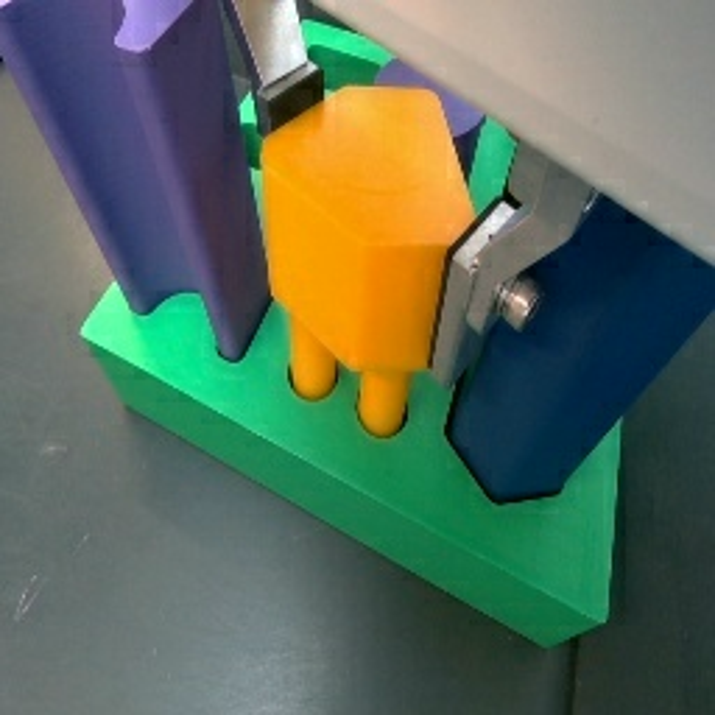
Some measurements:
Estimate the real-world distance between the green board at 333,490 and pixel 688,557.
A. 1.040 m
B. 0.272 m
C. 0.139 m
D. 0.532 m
C
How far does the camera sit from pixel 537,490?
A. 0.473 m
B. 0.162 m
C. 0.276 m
B
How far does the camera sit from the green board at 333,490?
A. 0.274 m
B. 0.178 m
B
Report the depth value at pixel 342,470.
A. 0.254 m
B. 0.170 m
B
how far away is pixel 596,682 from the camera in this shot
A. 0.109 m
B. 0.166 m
B
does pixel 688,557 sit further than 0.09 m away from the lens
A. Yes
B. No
A
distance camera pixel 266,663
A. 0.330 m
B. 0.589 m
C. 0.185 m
C
